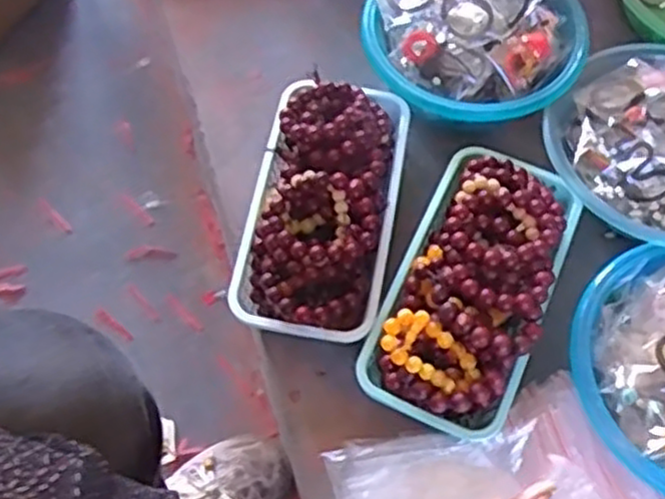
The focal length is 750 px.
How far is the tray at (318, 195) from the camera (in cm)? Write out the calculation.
Endpoints: (346, 83), (296, 336)
Real size: about 23.3 cm
Apparent size = sqrt((346 - 296)^2 + (336 - 83)^2) = 258 px
Depth = focal length * real size / apparent size = 750 * 23.3 / 258 = 67.7 cm
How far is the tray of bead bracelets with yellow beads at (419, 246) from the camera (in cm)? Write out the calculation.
Endpoints: (530, 165), (416, 421)
Real size: about 24.1 cm
Apparent size = sqrt((530 - 416)^2 + (421 - 165)^2) = 280 px
Depth = focal length * real size / apparent size = 750 * 24.1 / 280 = 64.6 cm
